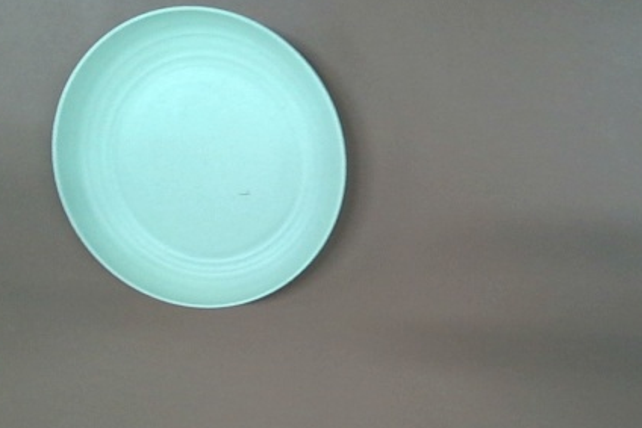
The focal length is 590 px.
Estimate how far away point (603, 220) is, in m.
0.447
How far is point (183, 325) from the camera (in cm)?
50.6
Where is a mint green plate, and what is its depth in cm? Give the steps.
Pixel: (199, 144)
Endpoints: (199, 8), (199, 306)
Span in pixels = 306 - 8 = 298 px
Physical span: about 22.7 cm
Distance from the camera = focal length * physical span / span in pixels = 590 * 22.7 / 298 = 44.9 cm
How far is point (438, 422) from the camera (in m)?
0.507
